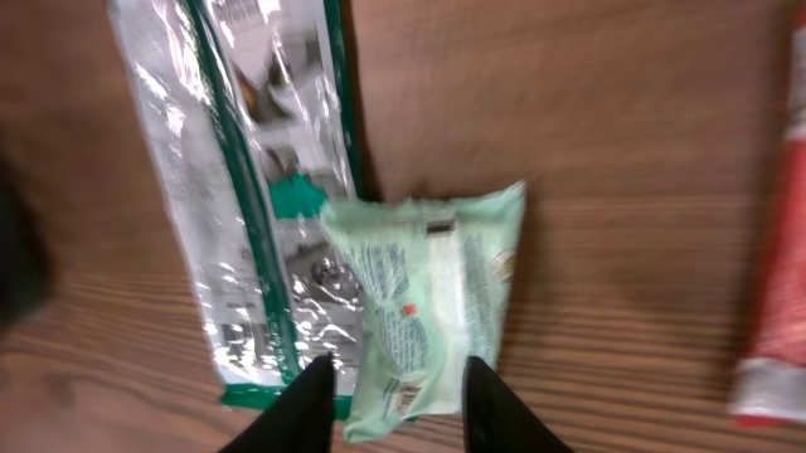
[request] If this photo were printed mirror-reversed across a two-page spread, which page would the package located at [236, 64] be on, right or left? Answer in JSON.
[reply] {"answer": "right"}
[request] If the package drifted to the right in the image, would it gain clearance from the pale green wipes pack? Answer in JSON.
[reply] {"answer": "no"}
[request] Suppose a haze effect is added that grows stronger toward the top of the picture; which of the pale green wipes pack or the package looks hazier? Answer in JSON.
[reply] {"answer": "the package"}
